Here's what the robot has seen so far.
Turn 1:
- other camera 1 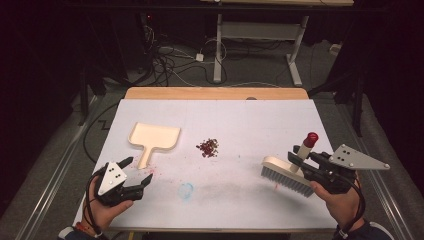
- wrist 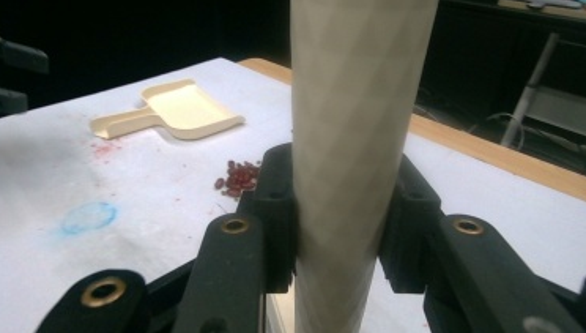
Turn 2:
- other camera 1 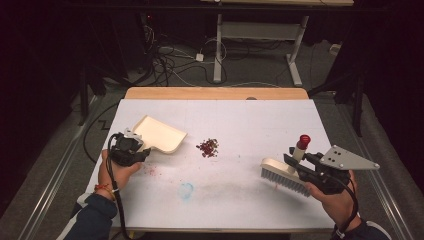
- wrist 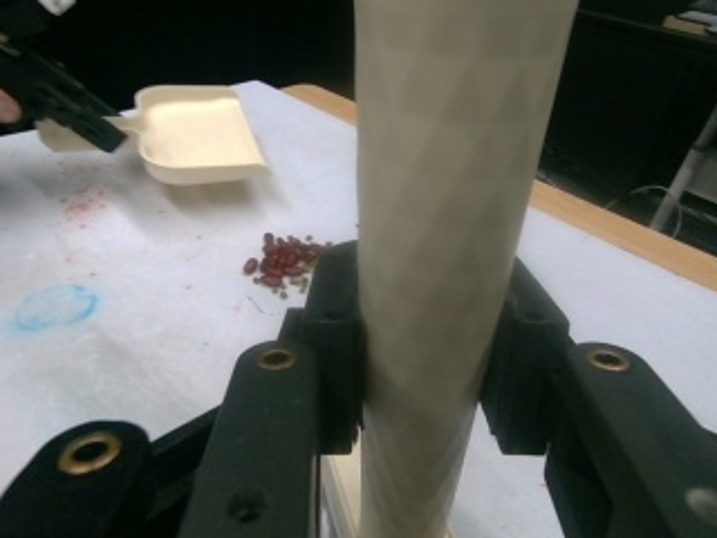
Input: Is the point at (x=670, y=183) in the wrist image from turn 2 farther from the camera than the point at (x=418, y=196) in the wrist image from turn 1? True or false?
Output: true
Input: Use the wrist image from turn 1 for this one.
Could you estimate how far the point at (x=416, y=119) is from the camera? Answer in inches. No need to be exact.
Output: approximately 22 inches
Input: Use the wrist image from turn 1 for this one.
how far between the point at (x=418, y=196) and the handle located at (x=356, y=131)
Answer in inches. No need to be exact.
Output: approximately 1 inch
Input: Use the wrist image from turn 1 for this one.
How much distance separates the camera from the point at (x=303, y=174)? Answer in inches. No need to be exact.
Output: approximately 3 inches
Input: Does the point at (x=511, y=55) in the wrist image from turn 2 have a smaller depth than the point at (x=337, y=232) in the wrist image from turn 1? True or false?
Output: true
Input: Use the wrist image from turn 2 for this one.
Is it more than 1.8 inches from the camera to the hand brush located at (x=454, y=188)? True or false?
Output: true
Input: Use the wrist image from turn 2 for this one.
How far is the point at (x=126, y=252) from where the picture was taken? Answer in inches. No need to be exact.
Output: approximately 15 inches
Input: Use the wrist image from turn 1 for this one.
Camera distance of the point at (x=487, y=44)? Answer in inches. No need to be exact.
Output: approximately 61 inches
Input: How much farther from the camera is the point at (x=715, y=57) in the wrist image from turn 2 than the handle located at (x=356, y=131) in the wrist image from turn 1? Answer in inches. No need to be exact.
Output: 33 inches
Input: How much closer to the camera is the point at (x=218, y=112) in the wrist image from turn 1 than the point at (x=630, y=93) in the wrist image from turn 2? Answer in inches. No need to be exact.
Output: 41 inches
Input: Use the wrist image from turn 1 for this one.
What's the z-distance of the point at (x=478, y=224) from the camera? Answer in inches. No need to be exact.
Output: approximately 3 inches
